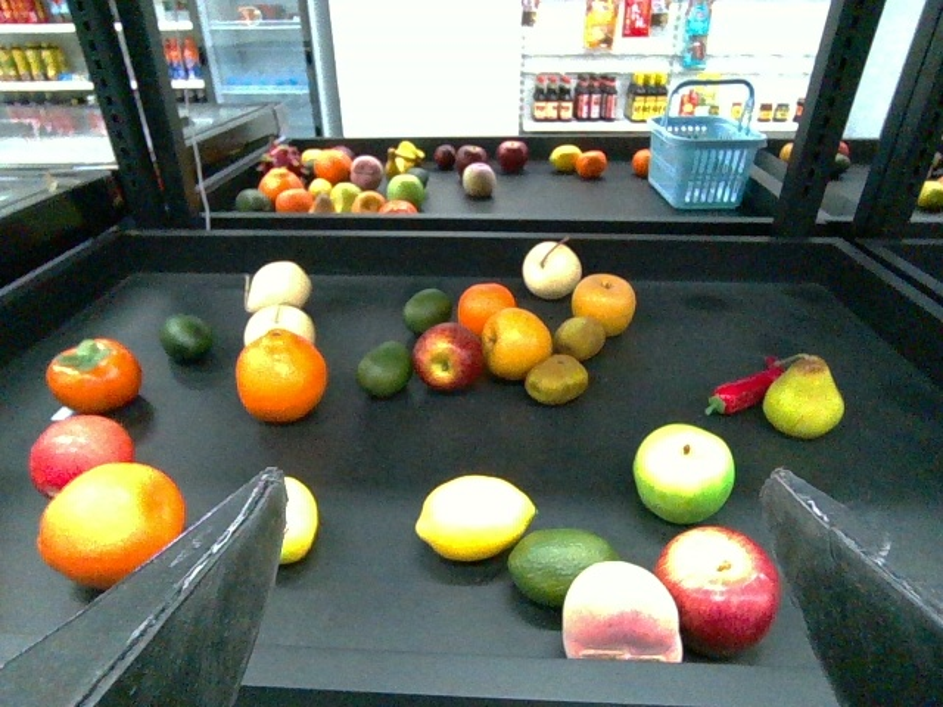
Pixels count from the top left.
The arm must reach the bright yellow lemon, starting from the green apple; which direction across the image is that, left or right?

Left.

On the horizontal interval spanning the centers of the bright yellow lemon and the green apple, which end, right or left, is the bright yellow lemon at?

Left.

